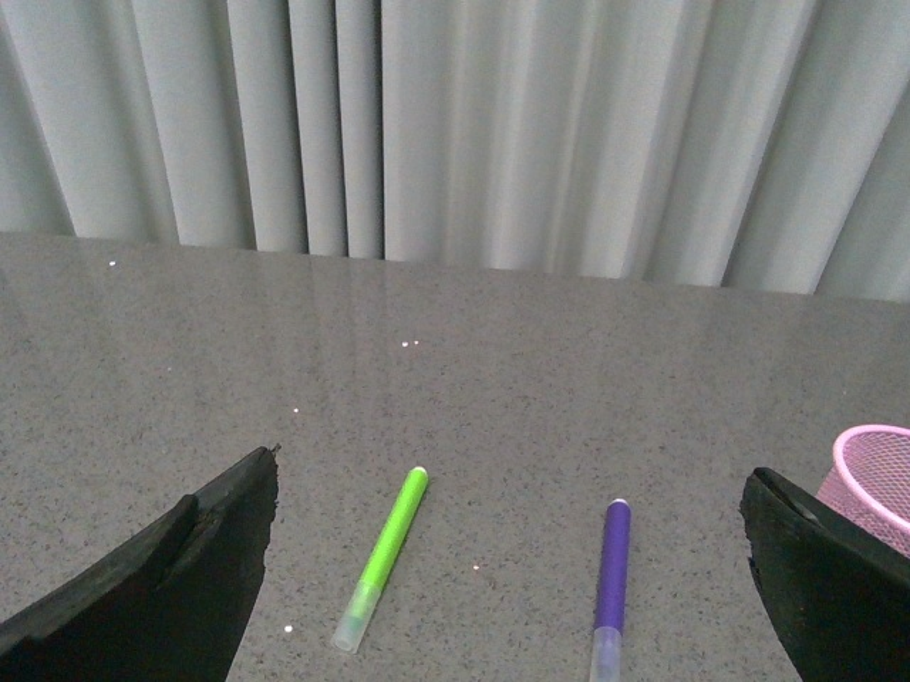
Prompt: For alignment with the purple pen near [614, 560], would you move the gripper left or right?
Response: right

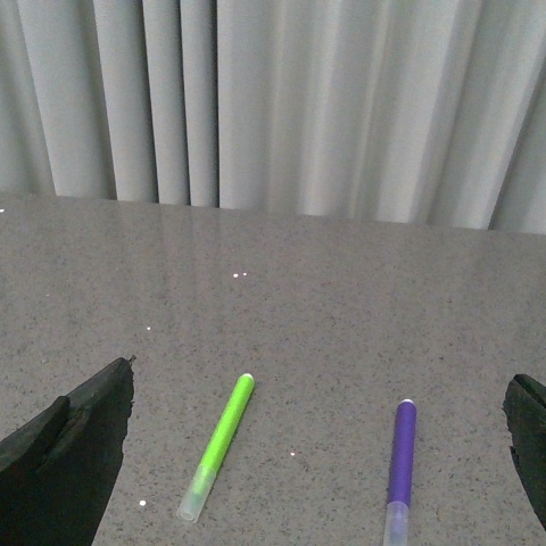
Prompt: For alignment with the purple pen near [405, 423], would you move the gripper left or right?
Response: right

